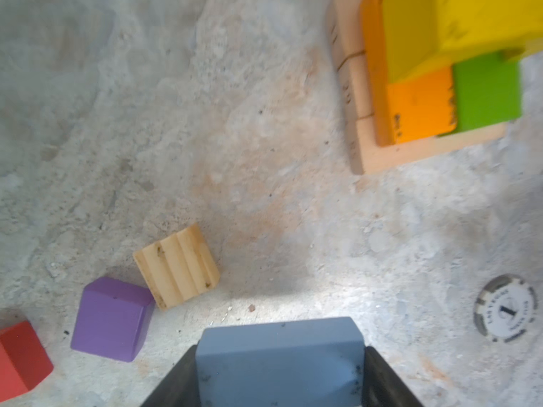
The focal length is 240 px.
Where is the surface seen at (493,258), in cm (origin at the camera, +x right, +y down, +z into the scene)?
(13.5, 3.1, 13.9)

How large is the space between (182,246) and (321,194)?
2.94 inches

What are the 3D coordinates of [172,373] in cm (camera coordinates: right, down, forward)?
(-3.1, 5.0, 7.3)

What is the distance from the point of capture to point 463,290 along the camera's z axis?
0.460 ft

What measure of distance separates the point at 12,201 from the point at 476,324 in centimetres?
26.5

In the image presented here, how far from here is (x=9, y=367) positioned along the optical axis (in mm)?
113

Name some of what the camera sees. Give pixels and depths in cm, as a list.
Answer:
- blue block [279, 348]: 8.2 cm

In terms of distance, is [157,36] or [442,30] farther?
[157,36]

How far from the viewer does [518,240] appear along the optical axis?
14.0cm

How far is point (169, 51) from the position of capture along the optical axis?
120 mm

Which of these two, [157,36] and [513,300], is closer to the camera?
[157,36]

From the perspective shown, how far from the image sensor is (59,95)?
0.118 m

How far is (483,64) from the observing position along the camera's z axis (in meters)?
0.098

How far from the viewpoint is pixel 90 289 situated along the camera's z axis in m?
0.113

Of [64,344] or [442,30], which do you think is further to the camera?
[64,344]

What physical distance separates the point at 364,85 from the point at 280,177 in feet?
0.182

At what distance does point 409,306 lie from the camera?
0.139 meters

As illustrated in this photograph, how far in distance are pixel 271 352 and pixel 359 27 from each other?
13.0 centimetres
